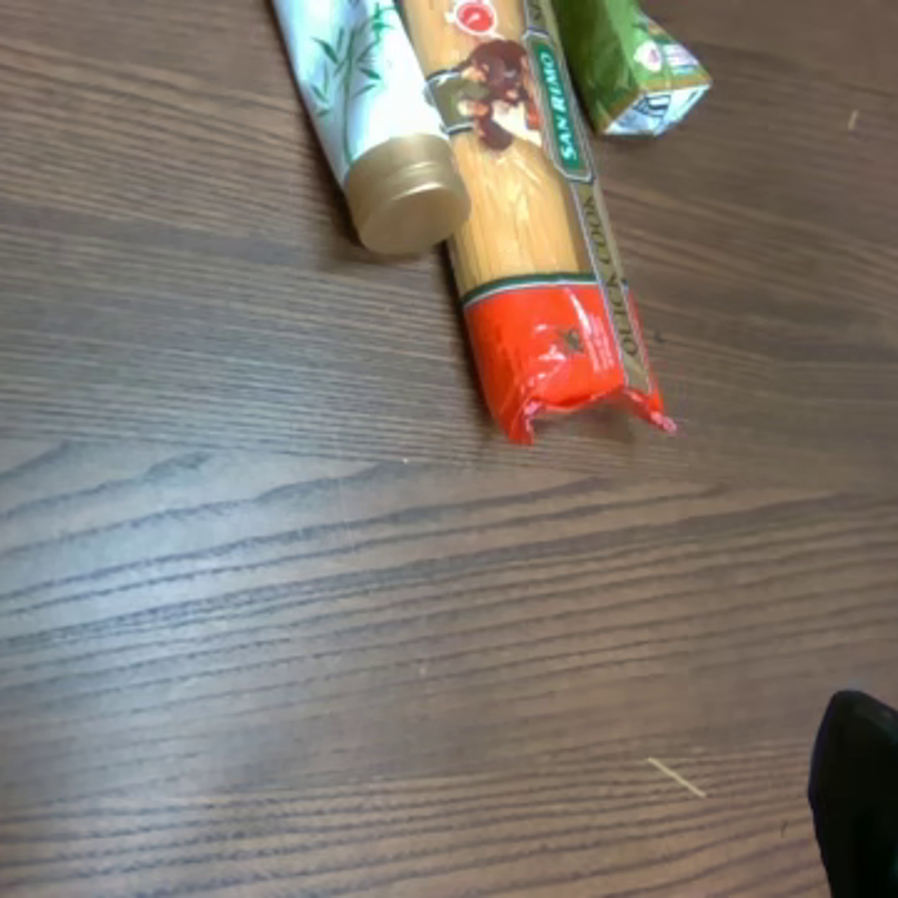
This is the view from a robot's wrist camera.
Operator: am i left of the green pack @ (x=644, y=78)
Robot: Yes.
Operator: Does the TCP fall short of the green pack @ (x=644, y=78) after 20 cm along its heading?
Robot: Yes.
